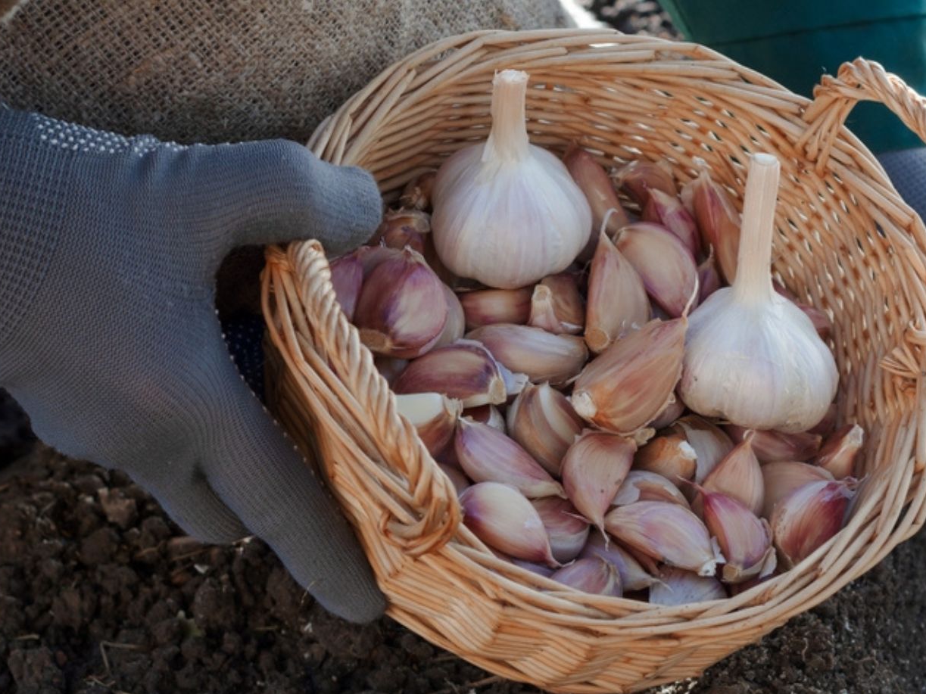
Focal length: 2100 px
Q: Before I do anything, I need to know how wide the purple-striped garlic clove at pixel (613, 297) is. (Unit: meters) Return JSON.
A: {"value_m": 0.02}
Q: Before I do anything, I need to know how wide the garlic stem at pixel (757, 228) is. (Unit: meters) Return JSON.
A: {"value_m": 0.01}
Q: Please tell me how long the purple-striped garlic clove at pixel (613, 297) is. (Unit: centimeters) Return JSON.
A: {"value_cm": 4}
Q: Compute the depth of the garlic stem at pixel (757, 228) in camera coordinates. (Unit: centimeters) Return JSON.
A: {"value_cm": 68}
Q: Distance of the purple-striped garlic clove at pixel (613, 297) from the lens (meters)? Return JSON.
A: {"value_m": 0.70}
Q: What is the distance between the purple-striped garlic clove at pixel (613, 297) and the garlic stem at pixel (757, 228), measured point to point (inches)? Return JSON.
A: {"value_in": 2}
